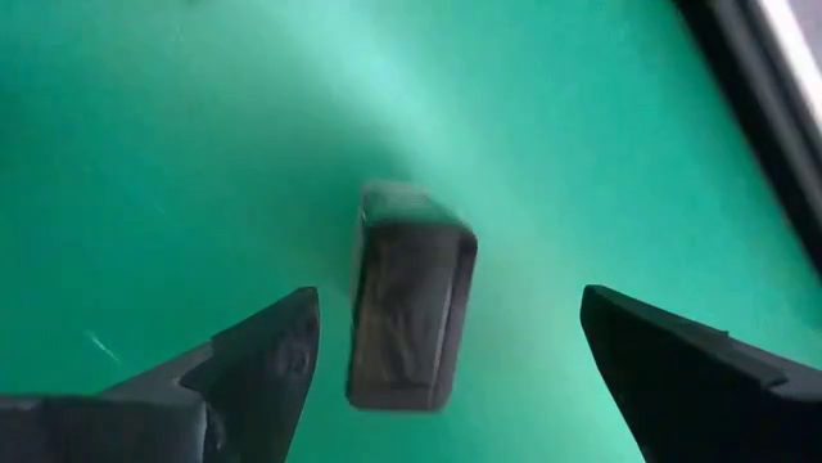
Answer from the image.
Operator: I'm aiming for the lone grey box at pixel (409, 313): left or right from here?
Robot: left
